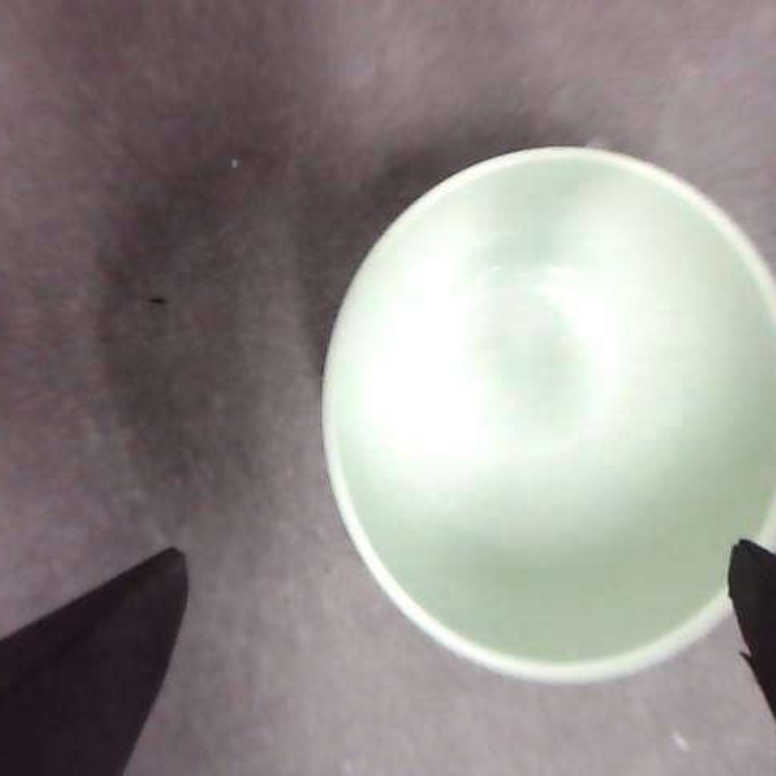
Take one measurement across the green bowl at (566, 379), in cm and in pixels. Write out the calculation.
True size ≈ 14.0 cm
Opposite edges: (565, 147), (565, 679)
Size in the image = 679 - 147 = 532 px
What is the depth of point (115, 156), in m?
0.214
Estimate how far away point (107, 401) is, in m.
0.212
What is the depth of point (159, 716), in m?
0.215
